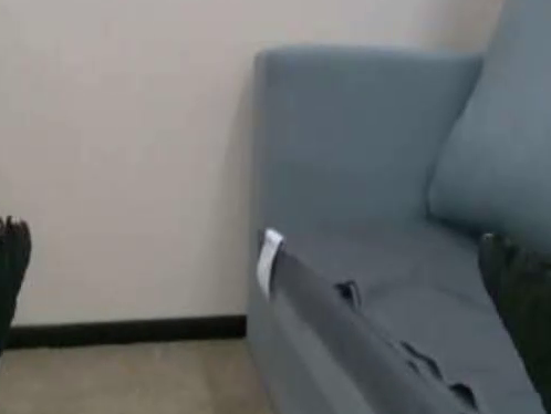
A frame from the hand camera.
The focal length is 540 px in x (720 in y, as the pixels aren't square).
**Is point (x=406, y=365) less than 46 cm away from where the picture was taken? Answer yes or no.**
no

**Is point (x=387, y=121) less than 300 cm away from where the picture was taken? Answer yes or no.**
yes

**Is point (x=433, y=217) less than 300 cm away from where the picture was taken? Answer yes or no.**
yes

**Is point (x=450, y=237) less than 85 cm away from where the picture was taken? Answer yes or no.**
no

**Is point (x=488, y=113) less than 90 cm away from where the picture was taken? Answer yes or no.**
no

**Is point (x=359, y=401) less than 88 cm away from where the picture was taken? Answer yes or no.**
yes

